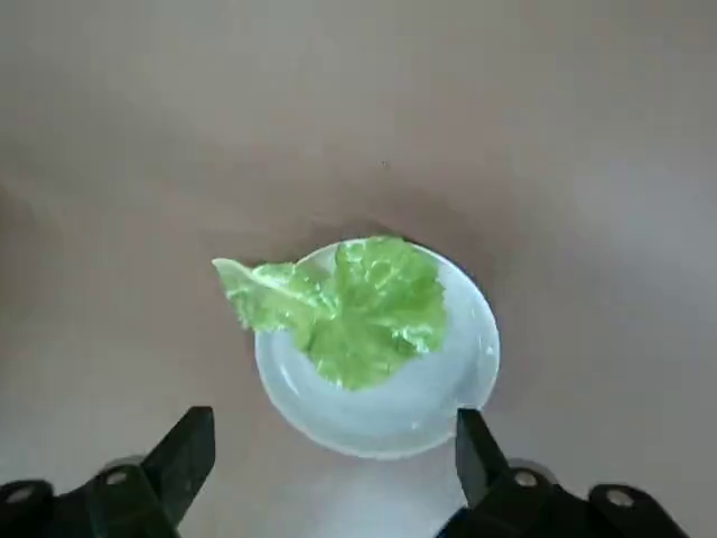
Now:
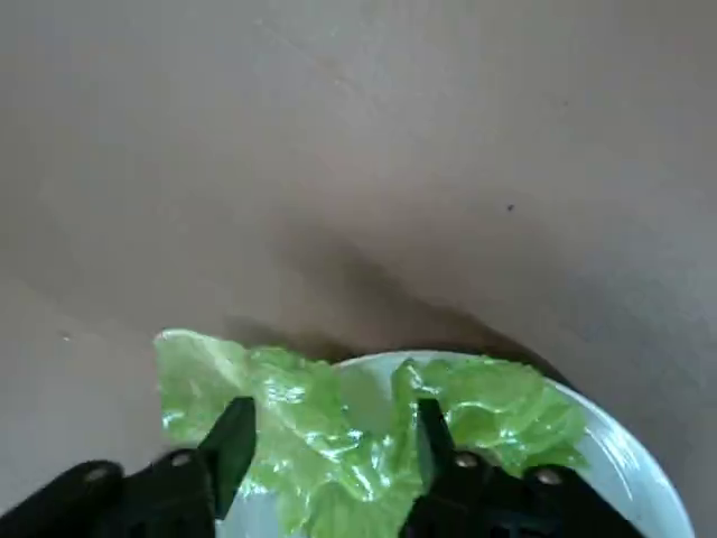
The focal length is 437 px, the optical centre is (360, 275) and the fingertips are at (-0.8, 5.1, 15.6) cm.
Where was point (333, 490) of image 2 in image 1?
[320, 325]
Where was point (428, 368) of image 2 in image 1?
[352, 249]
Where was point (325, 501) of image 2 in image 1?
[317, 333]
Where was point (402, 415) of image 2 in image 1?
[344, 278]
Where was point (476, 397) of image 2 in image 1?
[378, 257]
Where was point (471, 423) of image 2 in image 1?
[374, 270]
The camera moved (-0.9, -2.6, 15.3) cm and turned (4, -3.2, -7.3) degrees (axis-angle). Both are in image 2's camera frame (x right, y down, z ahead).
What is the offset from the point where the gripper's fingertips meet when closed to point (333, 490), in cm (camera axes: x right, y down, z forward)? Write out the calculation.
Match in image 1: (320, 325)
Lens distortion: small
Without the rotation = (320, 325) rotated by (-4, 3.2, 7.3) degrees = (336, 352)
Parallax in y = 352 - 490 = -138 px
Pixels from centre = 352 - 275 = 77 px
Depth = (focal length * move down - pixels from centre * move ahead) / parallax = (437 * (-2.6) - 77 * 15.3) / (-138) = (-1136.2 - 1178.1) / (-138) = -2314.3 / (-138) = 16.8 cm
Right of the camera = (x - centre x) * depth / focal length = (333 - 360) * 16.8 / 437 = -1.0 cm
Down from the camera = (y - centre y) * depth / focal length = (490 - 275) * 16.8 / 437 = 8.3 cm
Offset = (right, down, depth) - fingertips = (-1.0, 8.3, 16.8) - (-0.8, 5.1, 15.6) = (-0.2, 3.2, 1.2) cm
If I closed now, would that point be between the fingertips? no
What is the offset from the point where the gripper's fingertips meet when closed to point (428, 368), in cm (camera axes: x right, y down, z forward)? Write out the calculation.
Match in image 1: (352, 249)
Lens distortion: small
Without the rotation = (352, 249) rotated by (-4, 3.2, 7.3) degrees = (378, 280)
Parallax in y = 280 - 368 = -88 px
Pixels from centre = 280 - 275 = 5 px
Depth = (focal length * move down - pixels from centre * move ahead) / parallax = (437 * (-2.6) - 5 * 15.3) / (-88) = (-1136.2 - 76.5) / (-88) = -1212.7 / (-88) = 13.8 cm
Right of the camera = (x - centre x) * depth / focal length = (428 - 360) * 13.8 / 437 = 2.1 cm
Down from the camera = (y - centre y) * depth / focal length = (368 - 275) * 13.8 / 437 = 2.9 cm
Offset = (right, down, depth) - fingertips = (2.1, 2.9, 13.8) - (-0.8, 5.1, 15.6) = (2.9, -2.2, -1.8) cm
If I closed now, would that point be between the fingertips? no
